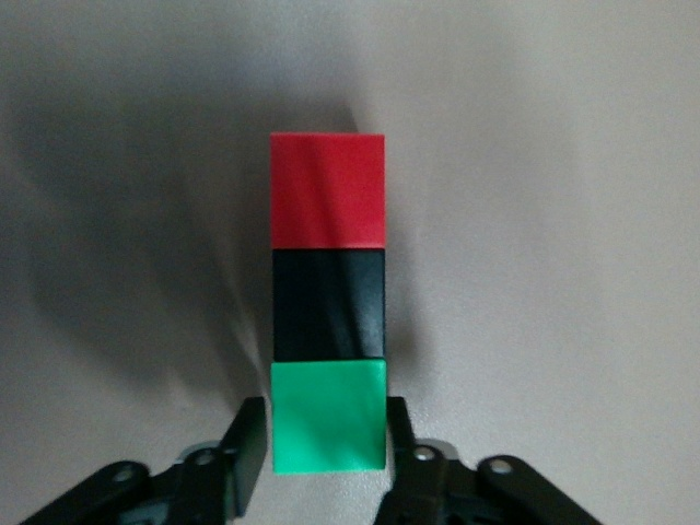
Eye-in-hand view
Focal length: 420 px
Operator: How far from the camera would you say the black cube seen at (329,305) is? Round it.
Robot: around 5 in
Operator: Could you estimate how far the green cube seen at (329,418) is from the camera? Round it.
Robot: around 5 in
Operator: Estimate how far from the lens the red cube seen at (329,191) is. Round it.
Robot: around 5 in
Operator: Before the grasp: does the black cube seen at (329,305) fit within a 0.6 in grip aperture?
Robot: no
